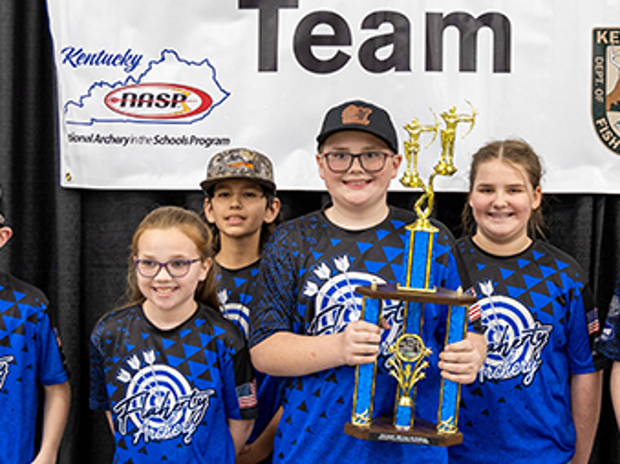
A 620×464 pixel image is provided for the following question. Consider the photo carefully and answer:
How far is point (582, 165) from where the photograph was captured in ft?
8.96

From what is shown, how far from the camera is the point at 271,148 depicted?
278 cm

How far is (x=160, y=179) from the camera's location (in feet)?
9.22

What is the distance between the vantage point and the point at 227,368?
223 centimetres

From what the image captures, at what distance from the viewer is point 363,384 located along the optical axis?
2033 millimetres

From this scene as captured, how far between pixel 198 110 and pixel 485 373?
3.38 feet

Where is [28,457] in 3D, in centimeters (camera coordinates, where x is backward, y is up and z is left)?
(-232, -49, 61)

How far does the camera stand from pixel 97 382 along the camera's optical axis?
232cm

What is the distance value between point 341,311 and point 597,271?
91 centimetres

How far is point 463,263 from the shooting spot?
88.0 inches

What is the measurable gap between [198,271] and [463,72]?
948mm

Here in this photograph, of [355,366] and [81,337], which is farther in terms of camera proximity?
[81,337]

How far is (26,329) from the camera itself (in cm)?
235

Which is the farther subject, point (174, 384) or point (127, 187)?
point (127, 187)

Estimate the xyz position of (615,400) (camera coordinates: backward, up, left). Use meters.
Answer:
(-2.38, -0.38, -0.70)

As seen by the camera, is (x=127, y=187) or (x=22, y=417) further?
(x=127, y=187)

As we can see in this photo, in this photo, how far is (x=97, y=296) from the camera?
2844mm

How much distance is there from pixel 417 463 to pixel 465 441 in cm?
24

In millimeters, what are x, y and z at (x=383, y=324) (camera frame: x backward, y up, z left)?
(-2091, -183, -144)

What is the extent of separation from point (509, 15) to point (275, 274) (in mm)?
1036

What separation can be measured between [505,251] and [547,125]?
1.64 feet
